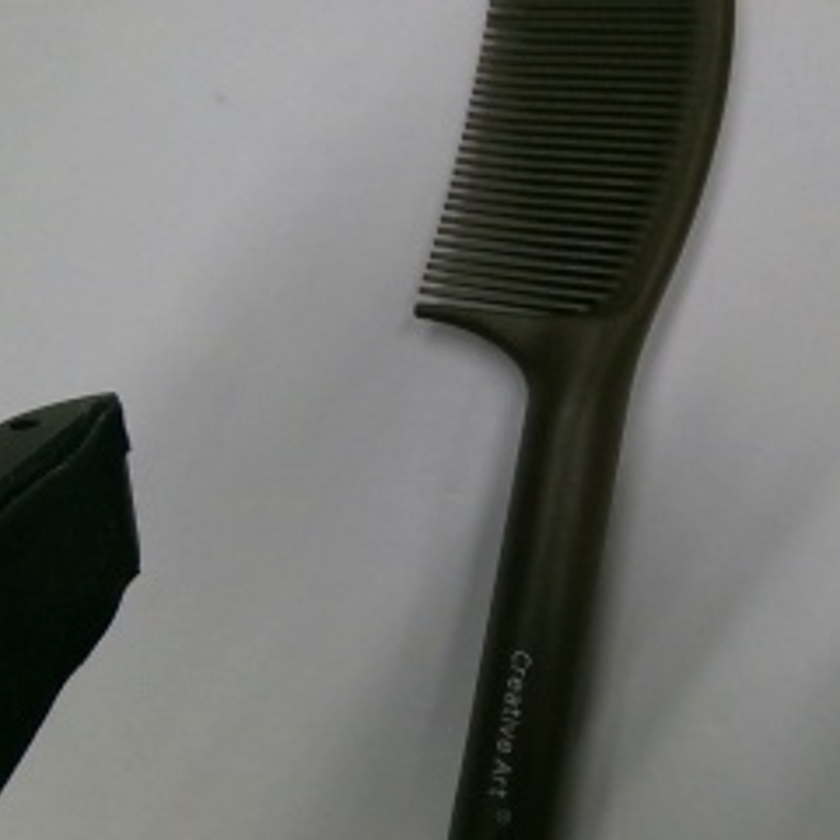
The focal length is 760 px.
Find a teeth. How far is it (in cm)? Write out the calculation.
Position in the image: (579, 113)
Endpoints: (468, 132), (665, 181)
Size in pixels = √((665 - 468)² + (181 - 132)²) = 203 px
Physical size ≈ 4.3 cm
Distance = focal length · physical size / size in pixels = 760 · 4.3 / 203 = 16.1 cm
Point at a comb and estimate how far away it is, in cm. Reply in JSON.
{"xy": [603, 75], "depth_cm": 15.7}
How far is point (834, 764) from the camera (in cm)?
14.0
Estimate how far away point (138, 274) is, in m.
0.173
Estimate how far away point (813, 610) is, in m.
0.143
